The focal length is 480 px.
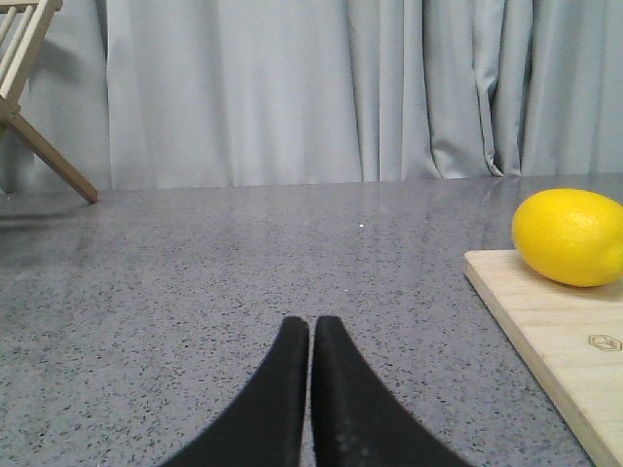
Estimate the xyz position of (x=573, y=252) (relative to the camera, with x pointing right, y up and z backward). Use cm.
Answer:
(16.4, -2.4, -30.4)

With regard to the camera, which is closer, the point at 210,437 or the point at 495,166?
the point at 210,437

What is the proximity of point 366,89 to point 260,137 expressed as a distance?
0.169 m

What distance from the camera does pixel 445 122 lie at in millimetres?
689

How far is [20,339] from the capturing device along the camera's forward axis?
1.089 feet

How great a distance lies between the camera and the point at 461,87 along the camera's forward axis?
2.158 ft

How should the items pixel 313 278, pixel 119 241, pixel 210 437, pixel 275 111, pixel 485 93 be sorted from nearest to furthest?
pixel 210 437, pixel 313 278, pixel 119 241, pixel 485 93, pixel 275 111

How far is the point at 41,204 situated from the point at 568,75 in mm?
752

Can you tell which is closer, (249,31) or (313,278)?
(313,278)

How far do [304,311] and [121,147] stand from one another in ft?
1.556

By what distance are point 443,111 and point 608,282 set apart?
42.2 cm

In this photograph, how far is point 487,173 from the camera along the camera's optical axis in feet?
2.325

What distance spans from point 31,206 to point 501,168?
0.664 metres

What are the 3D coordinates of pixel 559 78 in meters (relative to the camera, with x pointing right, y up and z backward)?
(0.342, 0.188, -0.670)

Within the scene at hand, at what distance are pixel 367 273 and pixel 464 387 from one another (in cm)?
15.4

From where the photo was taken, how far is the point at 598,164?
733 millimetres

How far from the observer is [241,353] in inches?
11.92

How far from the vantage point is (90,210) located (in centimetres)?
63.0

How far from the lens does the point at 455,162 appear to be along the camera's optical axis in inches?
28.06

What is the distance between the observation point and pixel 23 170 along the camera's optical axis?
2.379 feet

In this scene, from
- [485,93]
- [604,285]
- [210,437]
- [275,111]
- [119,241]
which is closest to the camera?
[210,437]

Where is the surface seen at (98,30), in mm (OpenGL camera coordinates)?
(-291, 250, -661)

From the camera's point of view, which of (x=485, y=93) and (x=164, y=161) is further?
(x=164, y=161)
